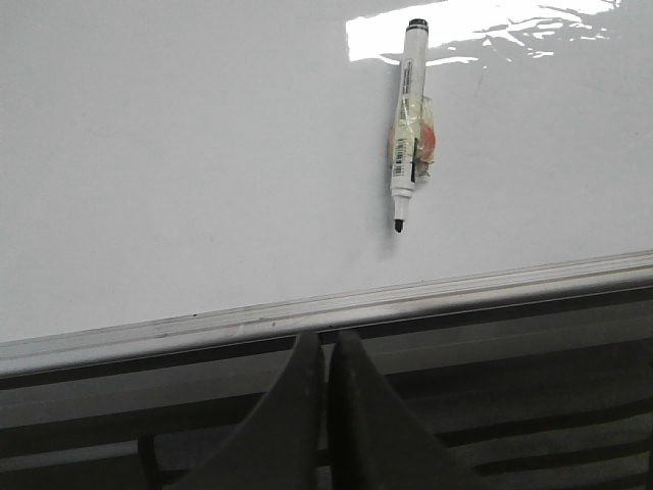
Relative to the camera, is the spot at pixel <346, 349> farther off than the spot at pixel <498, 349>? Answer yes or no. No
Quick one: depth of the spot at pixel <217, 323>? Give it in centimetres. 30.4cm
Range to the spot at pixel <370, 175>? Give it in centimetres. 32.5cm
